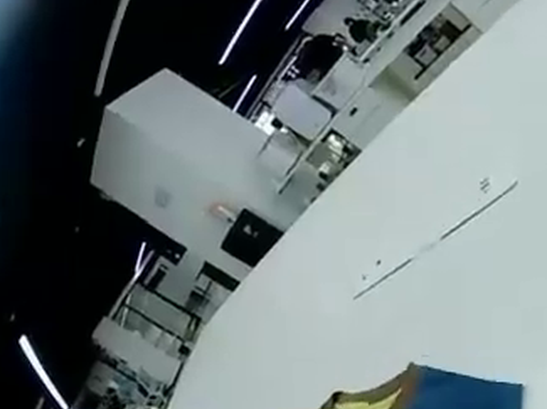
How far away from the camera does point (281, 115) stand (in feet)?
7.620

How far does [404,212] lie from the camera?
524 mm

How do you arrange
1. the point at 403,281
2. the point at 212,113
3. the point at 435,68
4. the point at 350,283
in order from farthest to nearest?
1. the point at 435,68
2. the point at 212,113
3. the point at 350,283
4. the point at 403,281

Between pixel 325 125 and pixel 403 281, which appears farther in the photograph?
pixel 325 125

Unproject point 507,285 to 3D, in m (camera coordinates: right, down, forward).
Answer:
(0.198, 0.066, 0.249)

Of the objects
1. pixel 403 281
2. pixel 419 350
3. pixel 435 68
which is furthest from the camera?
pixel 435 68

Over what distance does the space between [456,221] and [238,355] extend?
0.716 metres

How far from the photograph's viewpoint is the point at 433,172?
518 millimetres

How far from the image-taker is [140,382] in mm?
5052

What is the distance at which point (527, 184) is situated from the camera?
11.71 inches

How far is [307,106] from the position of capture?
88.36 inches

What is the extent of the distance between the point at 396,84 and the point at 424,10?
0.613m

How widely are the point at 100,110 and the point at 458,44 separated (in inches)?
153.28

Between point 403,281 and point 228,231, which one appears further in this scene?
point 228,231

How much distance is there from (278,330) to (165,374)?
5.513 metres

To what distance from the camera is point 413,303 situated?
36.3 cm

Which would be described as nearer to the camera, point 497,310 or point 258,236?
point 497,310

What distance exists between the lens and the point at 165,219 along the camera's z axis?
10.915 feet

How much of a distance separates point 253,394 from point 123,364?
5.758 metres

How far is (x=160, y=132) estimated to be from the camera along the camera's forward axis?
278.6 cm

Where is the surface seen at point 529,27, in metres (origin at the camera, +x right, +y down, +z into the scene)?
(0.464, -0.366, 0.491)

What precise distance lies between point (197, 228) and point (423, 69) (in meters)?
3.132

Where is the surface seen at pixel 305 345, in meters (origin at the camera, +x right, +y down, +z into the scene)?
(0.049, 0.233, 0.552)
